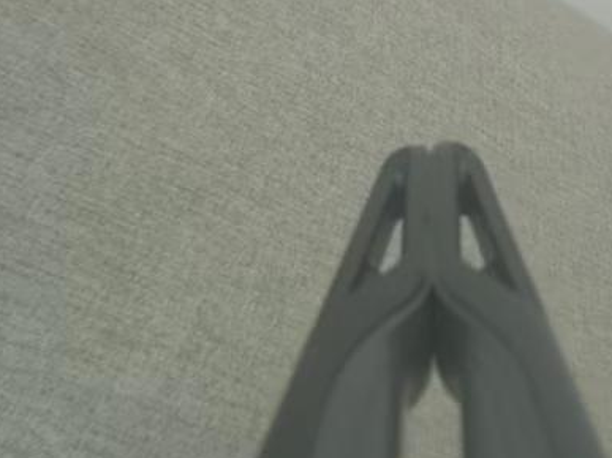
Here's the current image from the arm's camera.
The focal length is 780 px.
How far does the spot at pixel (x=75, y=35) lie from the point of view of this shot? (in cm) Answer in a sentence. The camera depth at the spot at pixel (x=75, y=35) is 24.4 centimetres.
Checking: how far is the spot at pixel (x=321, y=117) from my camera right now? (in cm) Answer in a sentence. The distance from the camera to the spot at pixel (x=321, y=117) is 26.8 centimetres.
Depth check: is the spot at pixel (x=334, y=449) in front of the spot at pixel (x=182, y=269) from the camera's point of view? yep
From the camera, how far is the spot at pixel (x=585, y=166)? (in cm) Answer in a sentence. Relative to the camera, the spot at pixel (x=585, y=166) sits at a depth of 32.0 centimetres.
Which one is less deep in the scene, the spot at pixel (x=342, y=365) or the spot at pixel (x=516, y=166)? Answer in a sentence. Of the spot at pixel (x=516, y=166) and the spot at pixel (x=342, y=365), the one nearer the lens is the spot at pixel (x=342, y=365).
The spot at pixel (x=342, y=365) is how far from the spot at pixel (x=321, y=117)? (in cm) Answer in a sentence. The direct distance between the spot at pixel (x=321, y=117) and the spot at pixel (x=342, y=365) works out to 20.1 centimetres.
